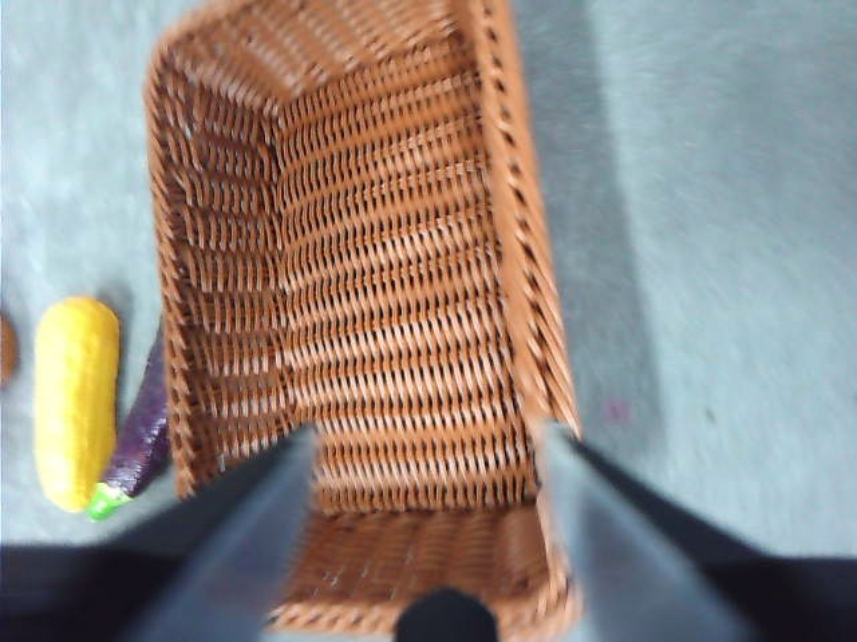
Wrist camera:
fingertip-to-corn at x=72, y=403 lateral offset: left: 9 inches
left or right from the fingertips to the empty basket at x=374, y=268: left
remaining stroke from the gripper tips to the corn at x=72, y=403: 9 inches
